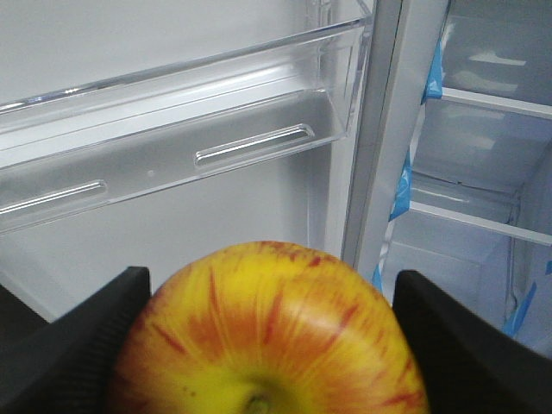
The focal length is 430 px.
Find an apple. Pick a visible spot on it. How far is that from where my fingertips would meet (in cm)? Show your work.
Where the fingertips would meet: pixel (277, 297), depth ≈ 12.0 cm
Apple: pixel (263, 319), depth ≈ 8.9 cm
Ahead = object depth - fingertip depth = 8.9 - 12.0 = -3.1 cm
Right of the fingertips ≈ -0.3 cm
Down from the fingertips ≈ -0.3 cm
Total distance = sqrt(ahead^2 + right^2 + down^2) = sqrt((-3.1)^2 + (-0.3)^2 + (-0.3)^2) = 3.1 cm
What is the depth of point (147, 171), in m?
0.263
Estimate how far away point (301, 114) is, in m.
0.285
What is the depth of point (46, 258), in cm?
37.4
